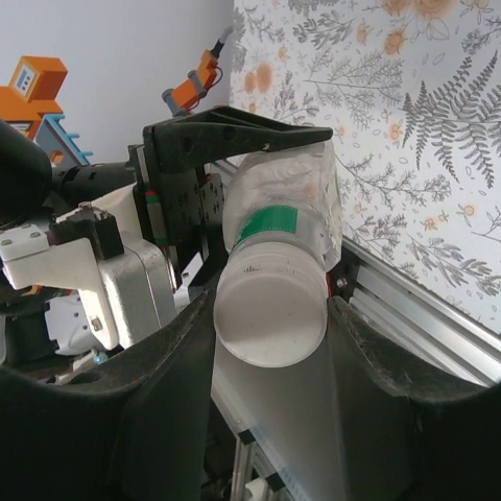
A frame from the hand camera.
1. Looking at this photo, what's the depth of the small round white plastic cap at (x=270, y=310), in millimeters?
137mm.
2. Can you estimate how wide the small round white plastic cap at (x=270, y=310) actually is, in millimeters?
37mm.
